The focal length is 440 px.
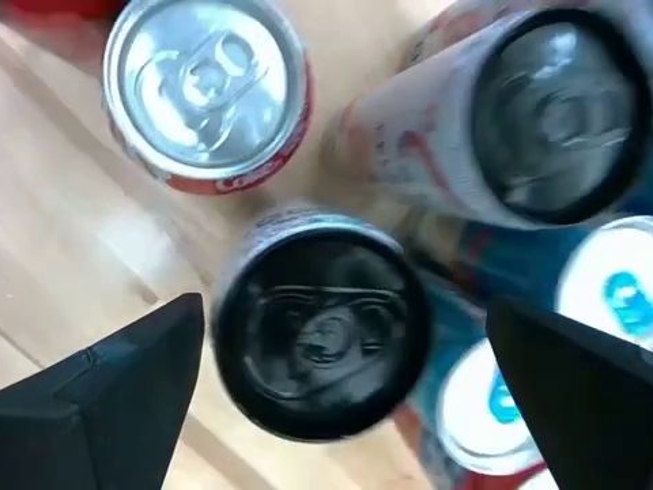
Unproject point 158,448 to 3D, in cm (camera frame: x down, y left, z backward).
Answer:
(3.8, 3.1, -8.1)

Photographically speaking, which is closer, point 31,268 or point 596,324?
point 596,324

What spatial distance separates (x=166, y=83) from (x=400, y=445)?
12.76 inches

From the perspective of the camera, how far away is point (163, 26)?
11.7 cm

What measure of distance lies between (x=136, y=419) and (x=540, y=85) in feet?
0.373

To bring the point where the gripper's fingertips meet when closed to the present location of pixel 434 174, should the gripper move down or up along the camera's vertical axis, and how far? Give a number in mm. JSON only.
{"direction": "up", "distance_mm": 38}

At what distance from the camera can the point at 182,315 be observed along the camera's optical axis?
90 millimetres

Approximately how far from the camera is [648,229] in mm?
148

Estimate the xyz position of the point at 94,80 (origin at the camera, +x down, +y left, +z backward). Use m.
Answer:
(-0.100, 0.141, -0.264)

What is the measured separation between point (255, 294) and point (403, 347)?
39mm

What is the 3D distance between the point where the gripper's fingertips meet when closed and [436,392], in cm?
5.4

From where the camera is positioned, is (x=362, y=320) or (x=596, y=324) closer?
(x=362, y=320)

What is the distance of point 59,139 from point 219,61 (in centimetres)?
19.7

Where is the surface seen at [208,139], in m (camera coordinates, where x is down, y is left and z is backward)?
(-0.030, 0.033, -0.124)

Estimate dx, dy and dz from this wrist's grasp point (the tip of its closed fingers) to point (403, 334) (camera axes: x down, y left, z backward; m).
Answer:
(0.004, -0.011, -0.002)

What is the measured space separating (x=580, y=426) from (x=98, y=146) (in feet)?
0.932

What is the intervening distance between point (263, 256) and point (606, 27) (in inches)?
3.92

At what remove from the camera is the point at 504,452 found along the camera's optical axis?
0.150 meters

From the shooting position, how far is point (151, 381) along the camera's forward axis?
77 millimetres

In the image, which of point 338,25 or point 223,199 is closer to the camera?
point 338,25

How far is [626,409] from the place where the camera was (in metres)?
0.068

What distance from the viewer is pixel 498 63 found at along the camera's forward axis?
107 millimetres

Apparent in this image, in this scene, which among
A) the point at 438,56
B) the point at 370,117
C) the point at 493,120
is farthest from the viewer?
the point at 370,117

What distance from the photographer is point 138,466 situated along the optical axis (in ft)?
0.241

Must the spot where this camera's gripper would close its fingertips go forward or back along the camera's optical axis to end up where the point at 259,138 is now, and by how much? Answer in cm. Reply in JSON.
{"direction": "forward", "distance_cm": 1.8}

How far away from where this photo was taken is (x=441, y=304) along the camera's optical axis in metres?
0.172

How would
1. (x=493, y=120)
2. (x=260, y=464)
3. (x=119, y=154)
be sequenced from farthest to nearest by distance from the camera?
(x=260, y=464)
(x=119, y=154)
(x=493, y=120)
